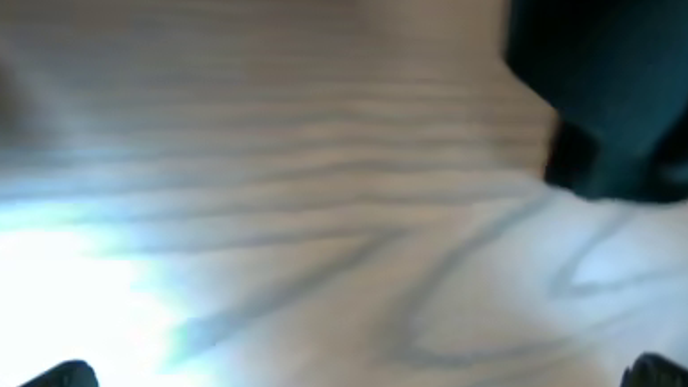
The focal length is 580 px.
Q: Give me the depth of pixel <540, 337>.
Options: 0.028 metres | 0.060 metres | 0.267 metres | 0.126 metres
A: 0.267 metres
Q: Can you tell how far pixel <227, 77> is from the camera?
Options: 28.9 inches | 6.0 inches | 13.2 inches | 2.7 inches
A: 6.0 inches
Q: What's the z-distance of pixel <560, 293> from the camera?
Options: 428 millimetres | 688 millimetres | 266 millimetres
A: 266 millimetres
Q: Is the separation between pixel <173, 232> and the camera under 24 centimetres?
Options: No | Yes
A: Yes
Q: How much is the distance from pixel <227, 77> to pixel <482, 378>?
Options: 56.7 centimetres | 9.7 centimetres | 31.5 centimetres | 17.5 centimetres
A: 17.5 centimetres
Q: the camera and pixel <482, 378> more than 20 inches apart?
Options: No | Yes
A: No
